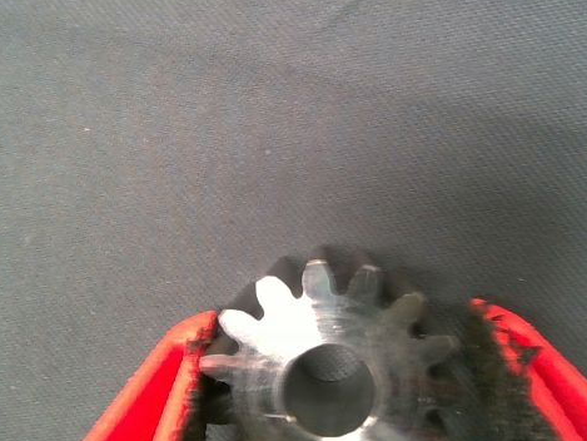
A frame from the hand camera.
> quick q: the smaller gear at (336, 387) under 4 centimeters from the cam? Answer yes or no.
No
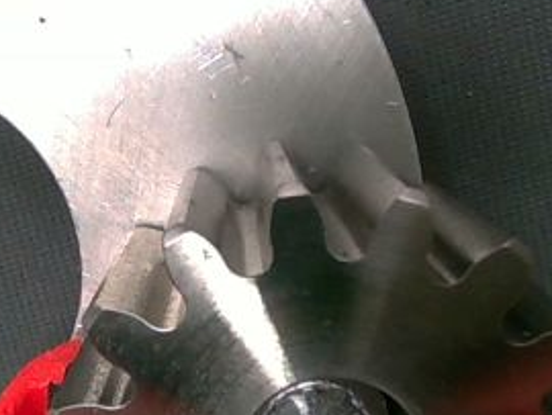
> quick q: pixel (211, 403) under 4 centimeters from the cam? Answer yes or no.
No
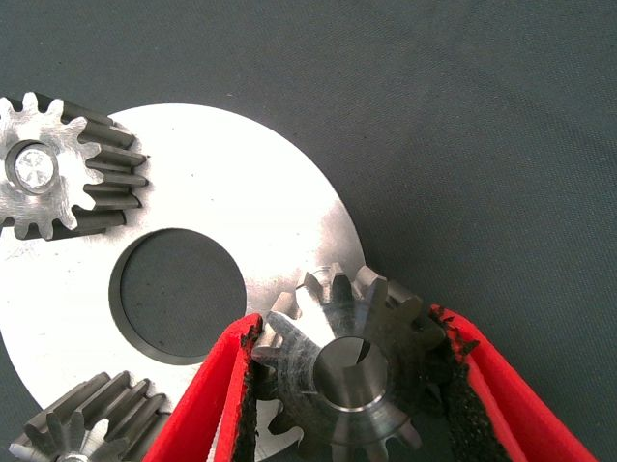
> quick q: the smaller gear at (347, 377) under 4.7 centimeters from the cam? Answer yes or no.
No
